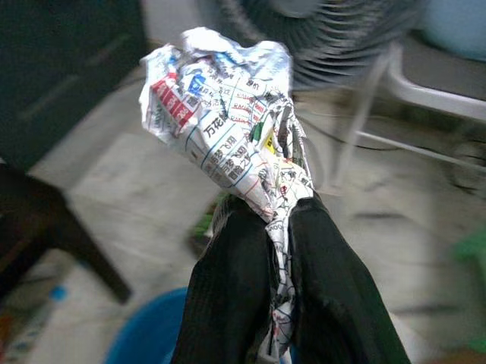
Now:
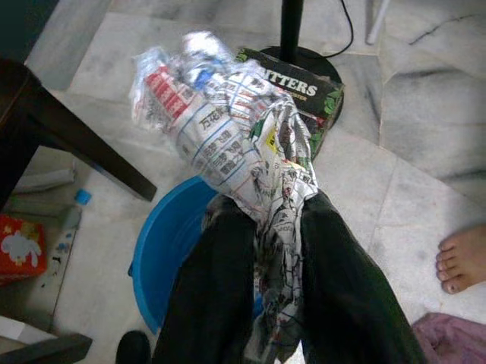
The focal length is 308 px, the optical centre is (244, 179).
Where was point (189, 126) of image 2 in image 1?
moved
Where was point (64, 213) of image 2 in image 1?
[35, 308]
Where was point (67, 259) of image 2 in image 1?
[25, 360]
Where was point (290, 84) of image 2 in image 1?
hidden
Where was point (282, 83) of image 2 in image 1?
hidden
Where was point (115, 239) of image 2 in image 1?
[80, 342]
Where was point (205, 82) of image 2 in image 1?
moved
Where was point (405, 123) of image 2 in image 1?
[362, 257]
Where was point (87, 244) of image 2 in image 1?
[50, 345]
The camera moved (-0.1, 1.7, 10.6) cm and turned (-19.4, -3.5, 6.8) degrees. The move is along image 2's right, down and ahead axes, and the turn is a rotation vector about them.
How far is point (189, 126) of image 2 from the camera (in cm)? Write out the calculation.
Same point in image 1: it moved, so can't triangulate
Estimated depth ≈ 7.1 cm
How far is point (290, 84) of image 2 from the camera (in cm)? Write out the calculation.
Same point in image 1: hidden, so can't triangulate
Estimated depth ≈ 58.4 cm
